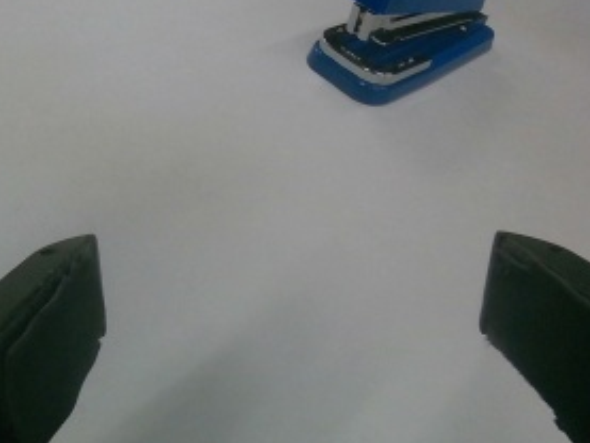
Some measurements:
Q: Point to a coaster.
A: This photo doesn't show any coaster.
